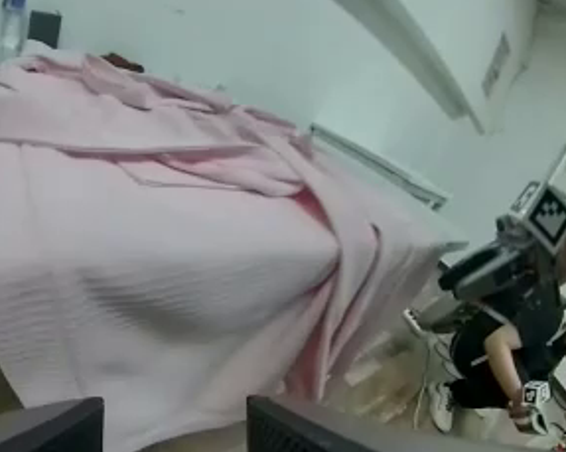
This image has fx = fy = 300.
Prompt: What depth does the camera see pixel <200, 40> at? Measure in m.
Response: 0.97 metres

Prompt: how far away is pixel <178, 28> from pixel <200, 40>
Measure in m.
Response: 0.09 metres

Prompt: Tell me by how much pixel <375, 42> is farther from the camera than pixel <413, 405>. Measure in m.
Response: 0.20 metres

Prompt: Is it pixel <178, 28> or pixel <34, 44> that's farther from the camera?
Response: Pixel <178, 28>

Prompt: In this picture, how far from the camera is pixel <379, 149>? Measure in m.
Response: 2.11 metres

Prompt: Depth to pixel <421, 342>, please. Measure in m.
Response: 1.79 metres

